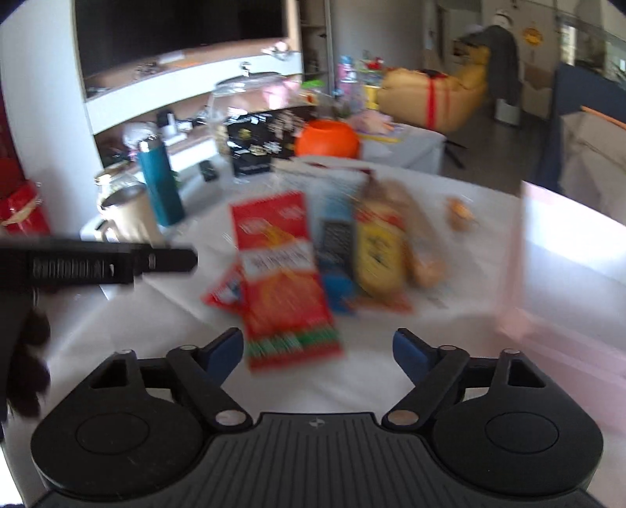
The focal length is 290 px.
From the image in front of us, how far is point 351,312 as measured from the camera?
21.5 cm

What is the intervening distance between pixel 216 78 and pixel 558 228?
2.06 m

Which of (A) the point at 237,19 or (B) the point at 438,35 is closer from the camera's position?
(A) the point at 237,19

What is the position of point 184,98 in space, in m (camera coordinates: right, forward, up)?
(-0.857, 1.515, 1.067)

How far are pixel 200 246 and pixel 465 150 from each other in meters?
2.28

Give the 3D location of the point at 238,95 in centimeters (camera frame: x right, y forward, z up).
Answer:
(-21.7, 68.5, 46.2)

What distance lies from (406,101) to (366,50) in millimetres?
2042

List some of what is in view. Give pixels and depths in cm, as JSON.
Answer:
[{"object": "blue-and-white pack", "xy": [333, 235], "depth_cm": 23.5}, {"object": "orange bowl", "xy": [327, 139], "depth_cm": 58.3}, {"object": "pink box", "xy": [563, 274], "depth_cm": 22.1}, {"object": "small orange wrapped sweet", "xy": [460, 211], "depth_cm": 27.8}, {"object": "red snack bag", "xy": [286, 281], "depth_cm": 20.4}]

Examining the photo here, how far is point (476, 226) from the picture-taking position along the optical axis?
29.3 centimetres

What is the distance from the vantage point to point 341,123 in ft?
2.03

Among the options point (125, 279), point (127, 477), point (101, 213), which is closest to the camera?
point (127, 477)

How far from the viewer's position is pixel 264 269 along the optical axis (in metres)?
0.21

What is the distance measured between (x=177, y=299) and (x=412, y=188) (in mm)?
310

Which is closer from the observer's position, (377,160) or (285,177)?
(285,177)

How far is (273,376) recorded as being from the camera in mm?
178

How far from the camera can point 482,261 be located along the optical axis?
0.815 ft

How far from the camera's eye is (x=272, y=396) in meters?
0.17

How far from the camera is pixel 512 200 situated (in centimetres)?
33.5
